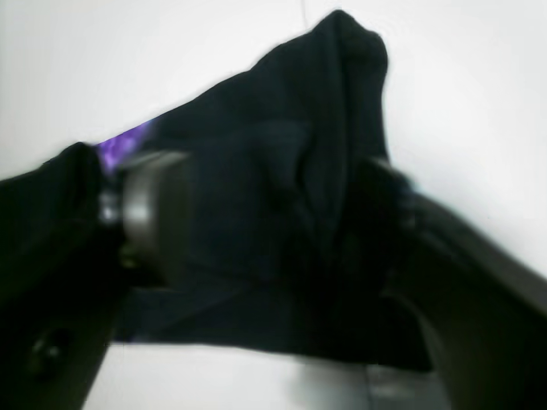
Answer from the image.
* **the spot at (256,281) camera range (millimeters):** 232
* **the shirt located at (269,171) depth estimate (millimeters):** 231
